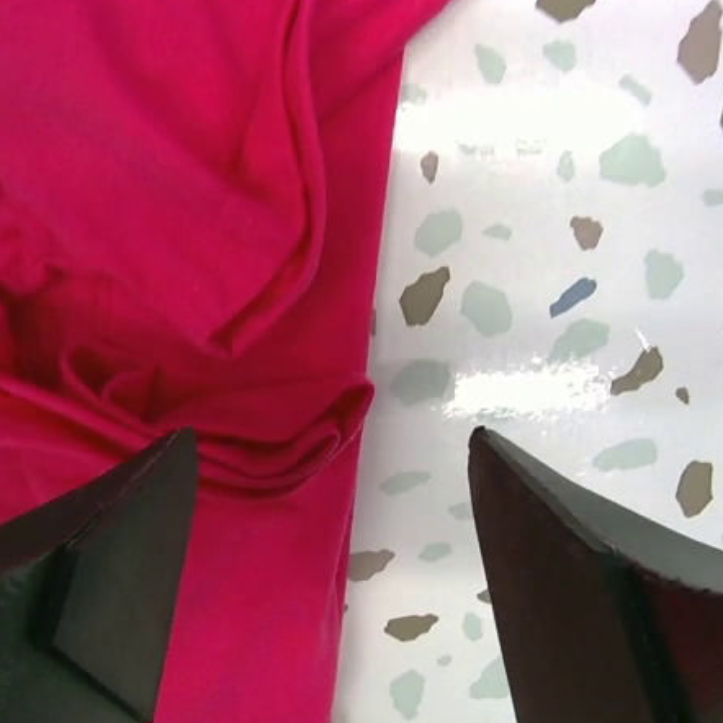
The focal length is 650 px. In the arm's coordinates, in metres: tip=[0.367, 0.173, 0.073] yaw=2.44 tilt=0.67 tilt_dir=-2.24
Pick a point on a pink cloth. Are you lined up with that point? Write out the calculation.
Pink cloth: at (92, 187)
Spot straight below the gripper: (334, 417)
Error right in the picture ≈ -0.064 m
Error up in the picture ≈ 0.061 m
Picture right, in the arm's axes = (cos(yaw), sin(yaw)) = (cos(2.44), sin(2.44)) = (-0.764, 0.645)
Picture up, in the arm's axes = (-sin(yaw), cos(yaw)) = (-0.645, -0.764)
Move = error right × picture right + error up × picture up = -0.064 × (-0.764, 0.645) + 0.061 × (-0.645, -0.764) = (0.010, -0.088) m
New position = tip + move = (0.367, 0.173) + (0.010, -0.088) = (0.377, 0.085) m
Length of the move = √(0.010² + (-0.088)²) = 0.089 m
Lined up (within 0.02 m)? 0.089 ≥ 0.02, so no
